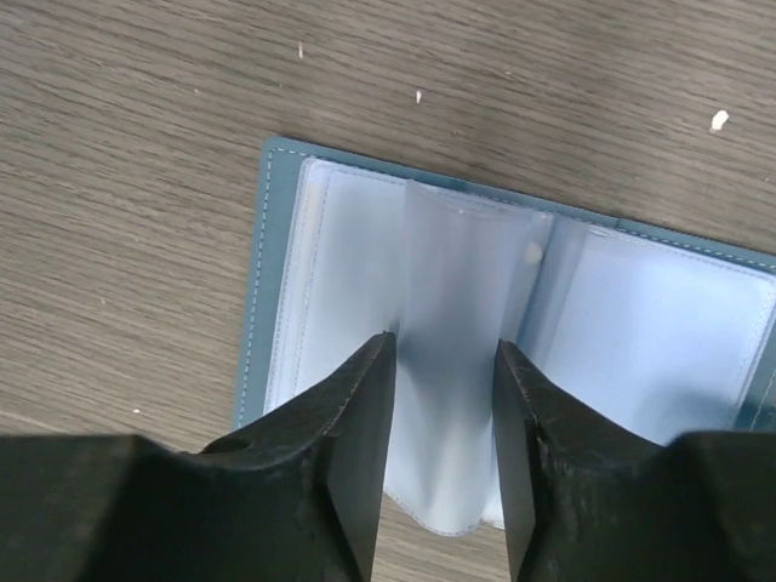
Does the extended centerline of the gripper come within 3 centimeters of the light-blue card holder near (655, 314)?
nope
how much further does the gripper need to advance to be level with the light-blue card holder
around 0.6 centimeters
